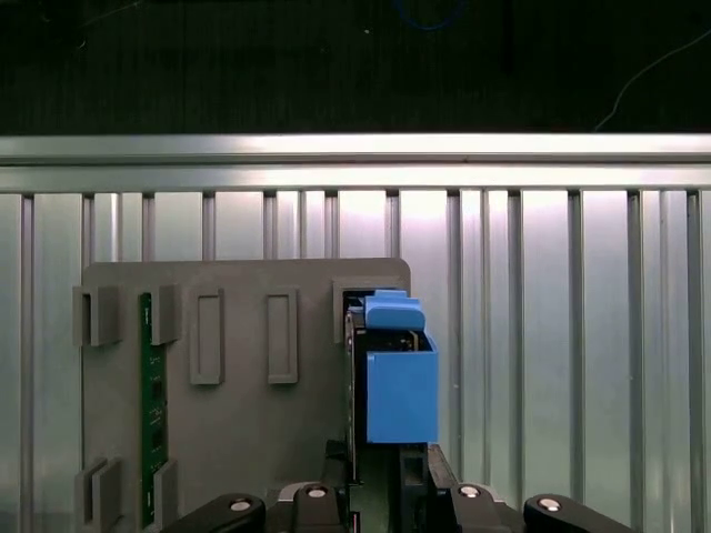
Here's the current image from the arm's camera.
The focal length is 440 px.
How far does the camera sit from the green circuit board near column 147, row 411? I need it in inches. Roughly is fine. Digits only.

10

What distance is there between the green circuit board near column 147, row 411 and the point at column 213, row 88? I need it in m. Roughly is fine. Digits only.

1.02

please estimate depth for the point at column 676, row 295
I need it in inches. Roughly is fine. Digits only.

11

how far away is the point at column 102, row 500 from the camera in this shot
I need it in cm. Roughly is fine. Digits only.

25

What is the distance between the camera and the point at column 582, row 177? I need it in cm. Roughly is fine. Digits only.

29

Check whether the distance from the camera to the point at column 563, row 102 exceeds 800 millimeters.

yes

